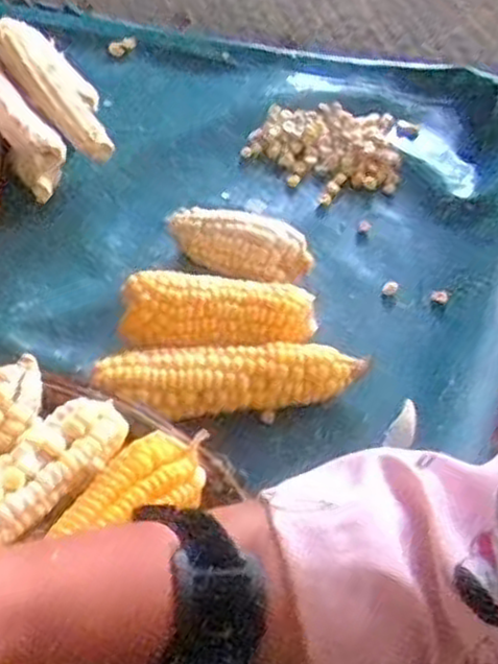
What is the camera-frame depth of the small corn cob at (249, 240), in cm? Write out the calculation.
Edges: (171, 235), (312, 254)
Actual size across the line of sight ~ 9.8 cm
Size in the image = sqrt((312 - 171)**2 + (254 - 235)**2) = 142 px
Focal length ~ 800 px
Depth = focal length * actual size / size in the image = 800 * 9.8 / 142 = 55.2 cm
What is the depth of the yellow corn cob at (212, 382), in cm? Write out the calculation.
Edges: (89, 382), (367, 368)
Actual size across the line of sight ~ 17.0 cm
Size in the image = sqrt((367 - 89)**2 + (382 - 368)**2) = 278 px
Depth = focal length * actual size / size in the image = 800 * 17.0 / 278 = 48.9 cm
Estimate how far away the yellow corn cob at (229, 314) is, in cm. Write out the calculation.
Edges: (122, 307), (314, 307)
Actual size across the line of sight ~ 12.2 cm
Size in the image = 314 - 122 = 192 px
Depth = focal length * actual size / size in the image = 800 * 12.2 / 192 = 50.8 cm
